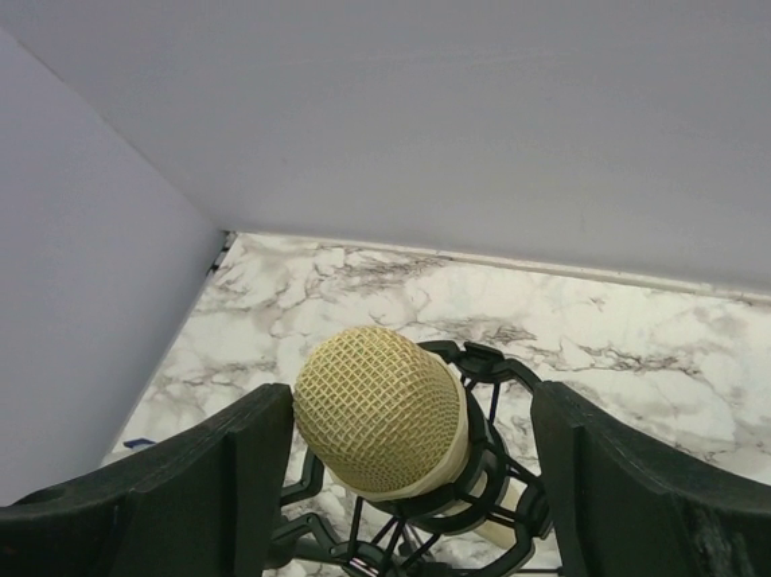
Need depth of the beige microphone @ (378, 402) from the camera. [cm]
~13.7cm
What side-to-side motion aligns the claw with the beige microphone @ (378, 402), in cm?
0.8cm left
